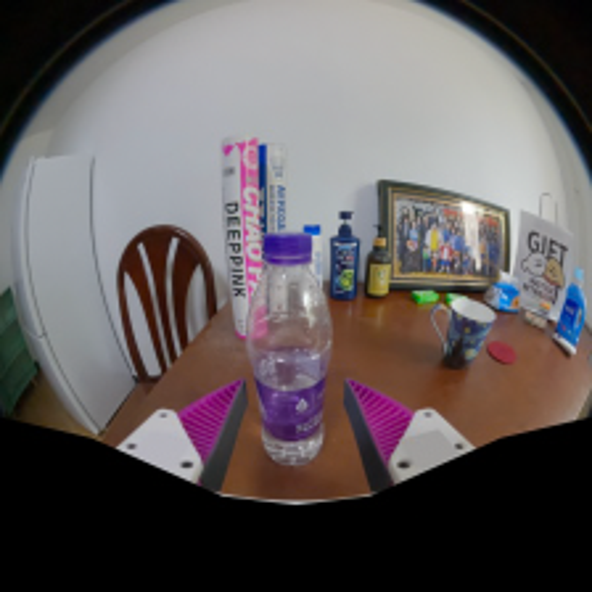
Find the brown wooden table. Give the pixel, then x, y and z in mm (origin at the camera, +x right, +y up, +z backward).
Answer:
(397, 358), at (181, -115, -380)

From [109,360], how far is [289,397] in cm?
133.0

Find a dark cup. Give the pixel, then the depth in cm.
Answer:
(466, 329), 28.9 cm

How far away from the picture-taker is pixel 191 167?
0.669 meters

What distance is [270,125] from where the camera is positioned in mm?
608

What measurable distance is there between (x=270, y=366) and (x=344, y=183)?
687 mm

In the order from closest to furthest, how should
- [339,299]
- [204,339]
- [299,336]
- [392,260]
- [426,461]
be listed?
1. [426,461]
2. [299,336]
3. [204,339]
4. [339,299]
5. [392,260]

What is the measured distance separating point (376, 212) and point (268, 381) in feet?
2.293

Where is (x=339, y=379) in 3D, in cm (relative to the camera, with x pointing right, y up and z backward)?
(6.5, -13.1, -33.9)

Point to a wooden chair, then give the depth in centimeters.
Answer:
[165, 292], 69.9 centimeters

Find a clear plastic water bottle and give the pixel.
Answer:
(292, 344)

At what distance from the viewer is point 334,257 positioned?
59.2 centimetres

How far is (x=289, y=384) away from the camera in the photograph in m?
0.147

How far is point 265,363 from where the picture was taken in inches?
5.69

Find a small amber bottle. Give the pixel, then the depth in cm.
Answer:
(379, 268), 59.5 cm

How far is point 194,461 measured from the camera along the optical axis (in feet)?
0.199

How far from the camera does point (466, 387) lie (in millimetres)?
279

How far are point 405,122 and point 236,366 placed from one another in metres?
0.893

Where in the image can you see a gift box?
(545, 265)

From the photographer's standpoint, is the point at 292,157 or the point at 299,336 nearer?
the point at 299,336

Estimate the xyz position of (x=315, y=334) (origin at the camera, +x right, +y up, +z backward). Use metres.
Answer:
(0.011, -0.025, -0.142)

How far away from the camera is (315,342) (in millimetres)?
143

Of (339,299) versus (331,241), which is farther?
(339,299)
